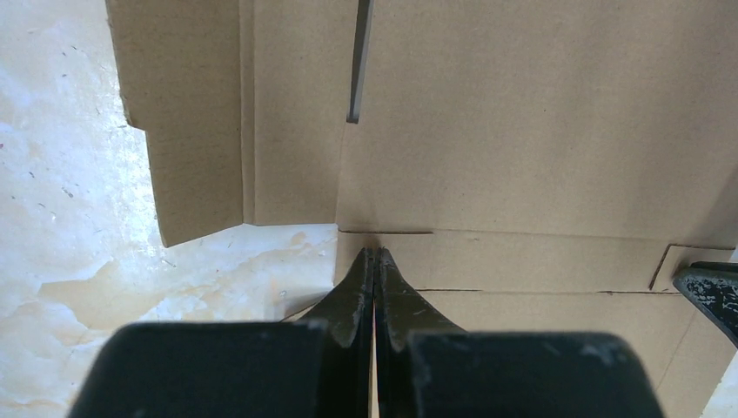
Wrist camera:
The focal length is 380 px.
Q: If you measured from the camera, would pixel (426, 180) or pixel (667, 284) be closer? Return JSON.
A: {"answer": "pixel (426, 180)"}
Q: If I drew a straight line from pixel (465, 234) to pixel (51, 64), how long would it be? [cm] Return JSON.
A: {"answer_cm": 15.3}
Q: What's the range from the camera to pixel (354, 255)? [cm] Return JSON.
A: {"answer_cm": 15.3}
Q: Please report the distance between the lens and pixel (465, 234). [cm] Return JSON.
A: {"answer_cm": 15.6}
